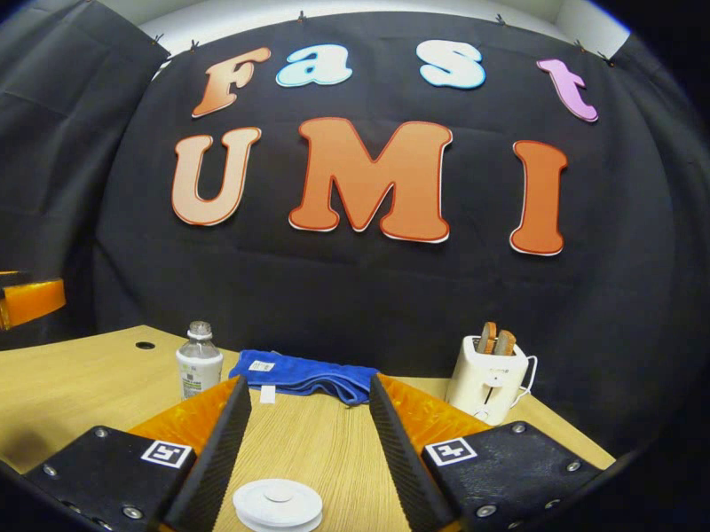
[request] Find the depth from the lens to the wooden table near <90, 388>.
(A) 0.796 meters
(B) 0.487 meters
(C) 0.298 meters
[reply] (C)
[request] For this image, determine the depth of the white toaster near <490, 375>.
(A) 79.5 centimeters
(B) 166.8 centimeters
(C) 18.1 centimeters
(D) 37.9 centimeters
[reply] (D)
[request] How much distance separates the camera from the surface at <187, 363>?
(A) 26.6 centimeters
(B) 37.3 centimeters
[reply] (A)
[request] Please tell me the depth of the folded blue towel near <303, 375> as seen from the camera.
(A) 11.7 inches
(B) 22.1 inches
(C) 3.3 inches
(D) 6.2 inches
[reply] (B)
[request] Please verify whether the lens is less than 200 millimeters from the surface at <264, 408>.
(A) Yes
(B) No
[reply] (B)
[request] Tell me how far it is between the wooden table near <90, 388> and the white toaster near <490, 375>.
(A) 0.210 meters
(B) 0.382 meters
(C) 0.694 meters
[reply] (C)
